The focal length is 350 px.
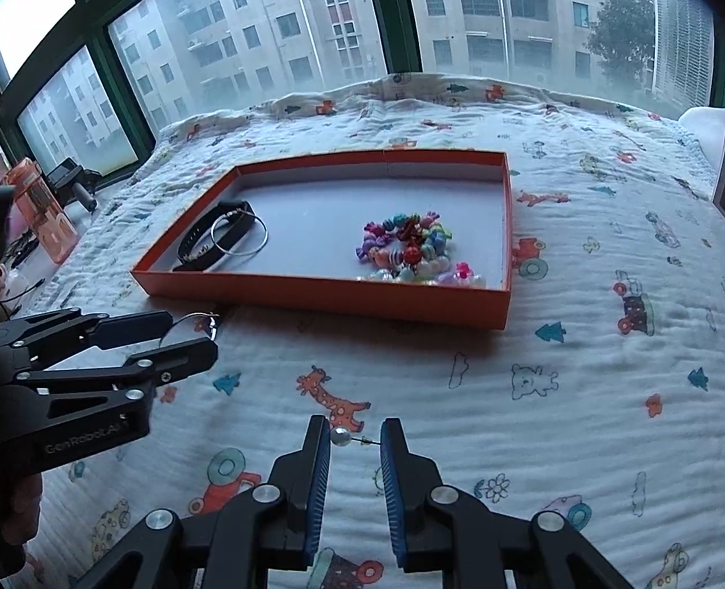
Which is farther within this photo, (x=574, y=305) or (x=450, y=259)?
(x=450, y=259)

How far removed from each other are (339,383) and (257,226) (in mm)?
194

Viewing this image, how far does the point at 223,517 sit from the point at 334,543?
0.280ft

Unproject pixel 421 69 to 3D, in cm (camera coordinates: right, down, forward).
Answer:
(9.8, -37.3, 48.8)

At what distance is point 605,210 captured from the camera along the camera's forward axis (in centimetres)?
25.3

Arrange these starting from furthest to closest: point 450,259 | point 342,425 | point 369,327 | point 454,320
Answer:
point 450,259, point 369,327, point 454,320, point 342,425

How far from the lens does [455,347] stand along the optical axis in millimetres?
186

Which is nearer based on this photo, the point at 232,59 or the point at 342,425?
the point at 342,425

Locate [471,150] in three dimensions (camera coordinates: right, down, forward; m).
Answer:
(0.100, -0.134, 0.294)

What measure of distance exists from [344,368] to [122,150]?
92.5 cm

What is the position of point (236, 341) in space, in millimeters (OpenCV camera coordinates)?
(-83, 30, 220)

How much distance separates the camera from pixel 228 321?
0.772 ft

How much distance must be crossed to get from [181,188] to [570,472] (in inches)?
21.61

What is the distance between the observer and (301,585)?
0.356 ft

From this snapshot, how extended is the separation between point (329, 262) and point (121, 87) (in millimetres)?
755

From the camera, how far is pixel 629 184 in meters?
0.278

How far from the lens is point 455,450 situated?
146 millimetres

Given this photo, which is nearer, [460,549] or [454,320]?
[460,549]

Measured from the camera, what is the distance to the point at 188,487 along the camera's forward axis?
14.9 centimetres

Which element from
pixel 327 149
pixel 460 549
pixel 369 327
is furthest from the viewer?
pixel 327 149

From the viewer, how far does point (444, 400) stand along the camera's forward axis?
0.165 meters

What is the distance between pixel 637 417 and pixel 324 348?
18.2cm

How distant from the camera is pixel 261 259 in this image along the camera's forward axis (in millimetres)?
277
